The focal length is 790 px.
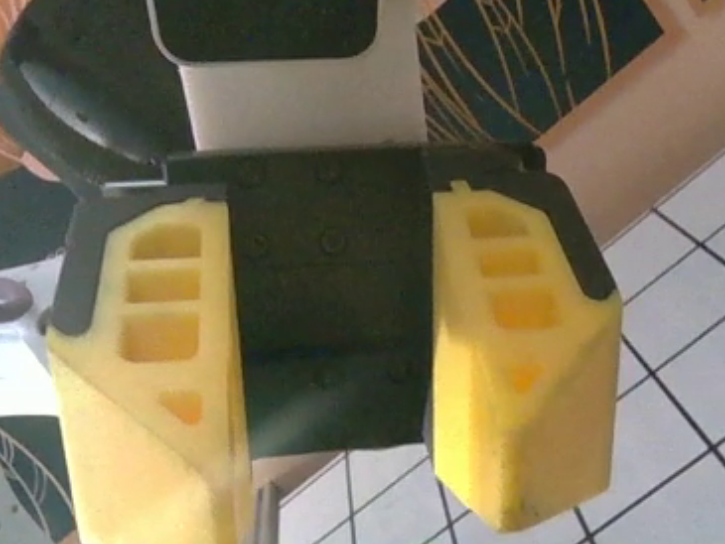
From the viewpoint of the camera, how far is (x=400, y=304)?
17.1 cm

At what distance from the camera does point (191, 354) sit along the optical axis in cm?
11.7

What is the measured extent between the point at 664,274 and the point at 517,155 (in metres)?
0.55

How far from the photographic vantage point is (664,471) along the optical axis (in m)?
0.51

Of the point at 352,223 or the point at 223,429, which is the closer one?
the point at 223,429

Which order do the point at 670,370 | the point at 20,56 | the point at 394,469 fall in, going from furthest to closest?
1. the point at 394,469
2. the point at 670,370
3. the point at 20,56

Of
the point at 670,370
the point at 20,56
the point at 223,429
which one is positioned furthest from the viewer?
the point at 670,370

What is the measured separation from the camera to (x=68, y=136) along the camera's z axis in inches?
9.21

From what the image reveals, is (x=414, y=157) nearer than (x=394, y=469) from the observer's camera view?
Yes

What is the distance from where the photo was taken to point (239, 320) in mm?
168

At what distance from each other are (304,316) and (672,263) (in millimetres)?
573

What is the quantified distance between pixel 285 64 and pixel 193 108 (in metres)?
0.02

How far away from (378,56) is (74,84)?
10.3 centimetres

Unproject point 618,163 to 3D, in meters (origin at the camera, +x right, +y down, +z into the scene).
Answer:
(0.265, -0.111, 0.802)

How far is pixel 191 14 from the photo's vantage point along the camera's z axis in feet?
0.49

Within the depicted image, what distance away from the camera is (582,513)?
1.748 feet

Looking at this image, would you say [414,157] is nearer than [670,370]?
Yes

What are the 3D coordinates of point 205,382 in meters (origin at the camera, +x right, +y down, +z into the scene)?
(-0.021, 0.015, 0.106)

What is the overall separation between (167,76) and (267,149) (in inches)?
3.03

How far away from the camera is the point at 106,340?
4.46 inches

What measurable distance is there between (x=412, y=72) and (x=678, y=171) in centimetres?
72.3

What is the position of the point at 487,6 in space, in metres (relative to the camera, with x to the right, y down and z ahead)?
(0.118, -0.248, 0.741)

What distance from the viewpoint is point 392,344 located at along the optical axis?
17.3 cm
